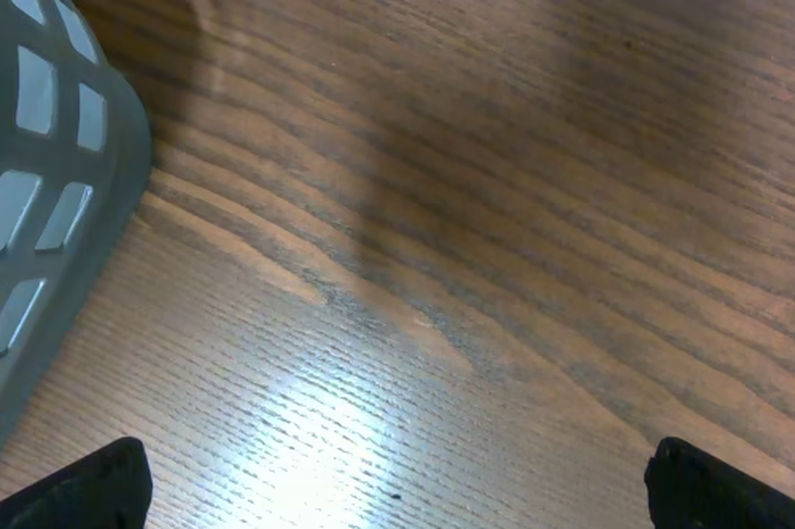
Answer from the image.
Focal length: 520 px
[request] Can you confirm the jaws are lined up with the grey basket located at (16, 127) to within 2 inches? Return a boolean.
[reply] False
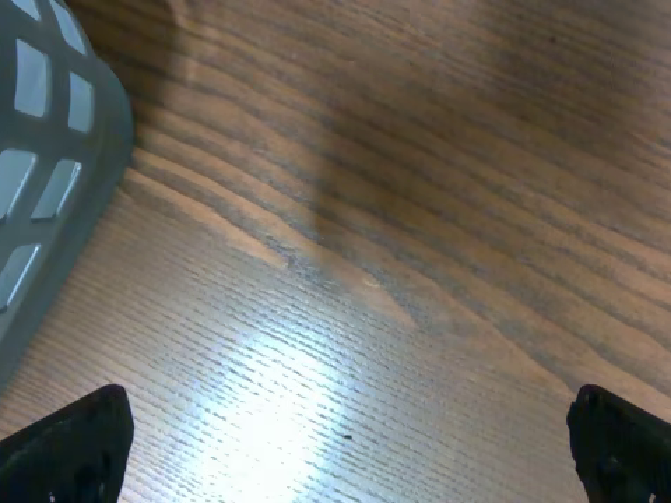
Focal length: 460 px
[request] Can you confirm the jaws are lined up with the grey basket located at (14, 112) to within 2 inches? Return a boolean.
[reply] False
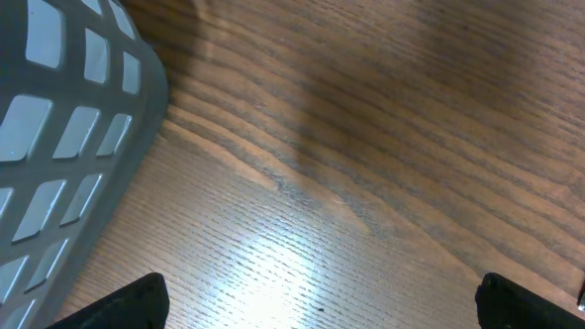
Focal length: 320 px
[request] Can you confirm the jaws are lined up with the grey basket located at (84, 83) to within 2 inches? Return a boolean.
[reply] False
